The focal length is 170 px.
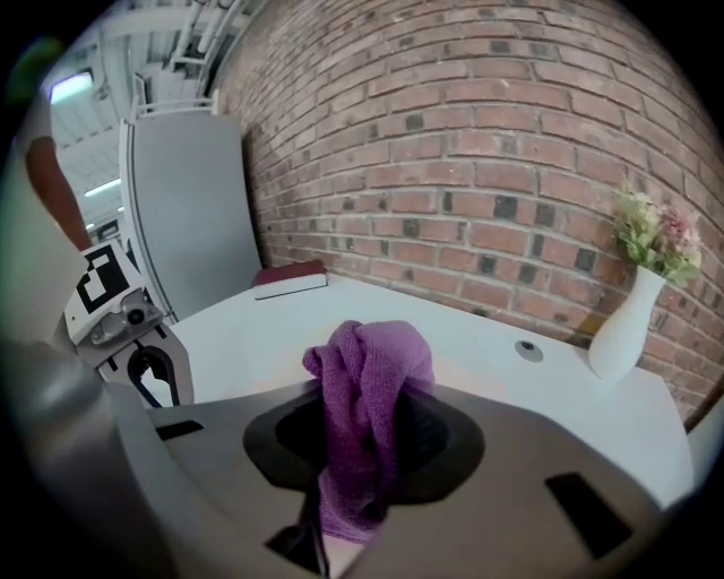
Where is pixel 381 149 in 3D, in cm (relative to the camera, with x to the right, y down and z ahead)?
(4.2, -34.1, 34.2)

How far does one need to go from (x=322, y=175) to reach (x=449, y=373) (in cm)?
60.9

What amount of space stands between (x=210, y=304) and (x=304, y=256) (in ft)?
1.838

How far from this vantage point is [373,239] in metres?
0.463

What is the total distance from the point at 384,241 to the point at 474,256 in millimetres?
228

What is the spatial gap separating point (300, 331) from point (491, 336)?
0.388 metres

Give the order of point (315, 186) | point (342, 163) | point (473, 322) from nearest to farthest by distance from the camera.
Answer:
1. point (473, 322)
2. point (342, 163)
3. point (315, 186)

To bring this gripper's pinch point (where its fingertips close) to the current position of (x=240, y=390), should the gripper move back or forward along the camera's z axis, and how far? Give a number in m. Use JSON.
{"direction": "forward", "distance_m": 0.101}

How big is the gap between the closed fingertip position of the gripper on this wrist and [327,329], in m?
0.246

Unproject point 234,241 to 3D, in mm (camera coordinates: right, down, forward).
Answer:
(-651, -249, 719)

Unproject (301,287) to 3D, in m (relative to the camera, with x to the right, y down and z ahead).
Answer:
(-0.190, -0.009, 0.498)

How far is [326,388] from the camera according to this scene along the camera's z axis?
78 mm

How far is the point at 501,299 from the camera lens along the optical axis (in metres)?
0.317

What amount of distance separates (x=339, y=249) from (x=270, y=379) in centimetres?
43.4

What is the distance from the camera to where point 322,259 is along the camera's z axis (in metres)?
0.631

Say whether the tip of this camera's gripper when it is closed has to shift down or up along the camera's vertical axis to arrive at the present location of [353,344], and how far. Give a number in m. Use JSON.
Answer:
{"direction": "up", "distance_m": 0.023}

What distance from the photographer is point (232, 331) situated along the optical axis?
1.095ft

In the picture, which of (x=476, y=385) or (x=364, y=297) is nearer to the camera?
(x=476, y=385)

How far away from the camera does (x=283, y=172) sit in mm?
574

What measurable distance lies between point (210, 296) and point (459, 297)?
103.5 centimetres

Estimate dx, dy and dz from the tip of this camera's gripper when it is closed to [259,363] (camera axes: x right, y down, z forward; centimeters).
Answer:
(-17.7, 7.5, 15.3)

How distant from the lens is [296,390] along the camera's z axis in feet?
0.261

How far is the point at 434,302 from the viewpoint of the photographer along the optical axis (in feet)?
1.386

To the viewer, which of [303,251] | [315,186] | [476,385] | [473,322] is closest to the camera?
[476,385]

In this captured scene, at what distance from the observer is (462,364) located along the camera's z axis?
24.1cm

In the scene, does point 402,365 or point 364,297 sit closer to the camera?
point 402,365

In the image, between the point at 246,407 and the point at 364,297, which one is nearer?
the point at 246,407
